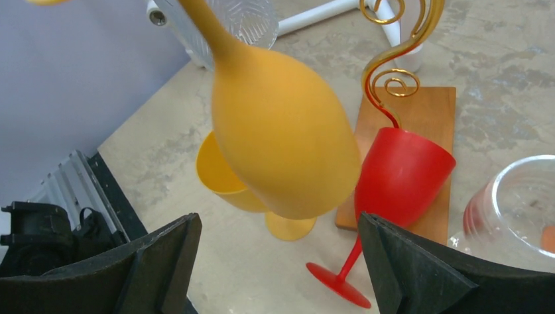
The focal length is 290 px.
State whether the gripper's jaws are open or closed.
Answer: Open
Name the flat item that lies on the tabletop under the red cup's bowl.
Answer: A wooden board
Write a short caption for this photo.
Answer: A robot gripper reaches over a table holding colorful goblets, a wooden board and clear containers.
Which is further off, the point at (302, 117) or the point at (183, 159)?
Answer: The point at (183, 159), by depth.
the point at (54, 276) vs the wooden block at (422, 110), which is further away
Answer: Farther: the wooden block at (422, 110)
Which of the point at (2, 149) and the point at (445, 75) is the camera farther from?
Answer: That's the point at (2, 149).
Which is nearer to the camera, would you say: the point at (185, 73) or the point at (307, 158)?
Answer: The point at (307, 158) sits closer.
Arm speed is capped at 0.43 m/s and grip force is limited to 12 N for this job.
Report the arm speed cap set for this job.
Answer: 0.43 m/s
